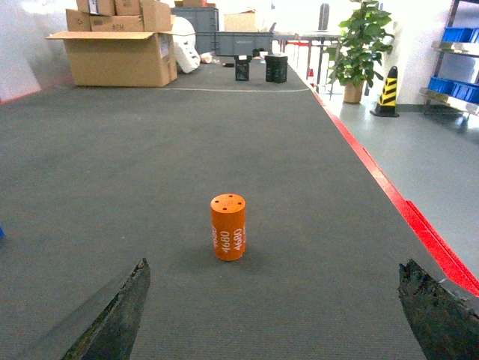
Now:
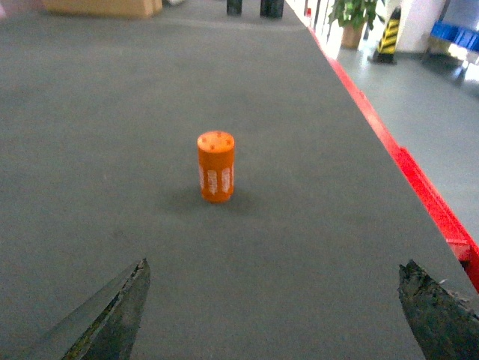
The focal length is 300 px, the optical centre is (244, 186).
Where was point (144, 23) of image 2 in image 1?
[161, 91]
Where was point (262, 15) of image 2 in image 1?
[268, 79]
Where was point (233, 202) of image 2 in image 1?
[245, 261]
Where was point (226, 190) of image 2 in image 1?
[238, 249]
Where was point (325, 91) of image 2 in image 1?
[330, 148]
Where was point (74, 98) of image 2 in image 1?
[96, 162]
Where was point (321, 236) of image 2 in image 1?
[332, 293]
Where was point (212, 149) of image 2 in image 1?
[224, 210]
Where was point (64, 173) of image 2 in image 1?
[86, 234]
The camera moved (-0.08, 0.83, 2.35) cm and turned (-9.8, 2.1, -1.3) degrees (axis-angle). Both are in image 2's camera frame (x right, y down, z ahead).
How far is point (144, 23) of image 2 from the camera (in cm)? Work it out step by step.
Match in image 1: (161, 91)
Lens distortion: small
Corrected for the turn = (161, 91) rotated by (9.8, -2.1, 1.3) degrees = (145, 27)
Shift in y = 27 - 23 = 4 px, too small to triangulate
Estimated depth ≈ 124.8 cm
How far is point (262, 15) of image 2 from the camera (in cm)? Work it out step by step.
Match in image 1: (268, 79)
Lens distortion: small
Corrected for the turn = (268, 79) rotated by (9.8, -2.1, 1.3) degrees = (262, 18)
Shift in y = 18 - 15 = 3 px, too small to triangulate
Estimated depth ≈ 148.2 cm
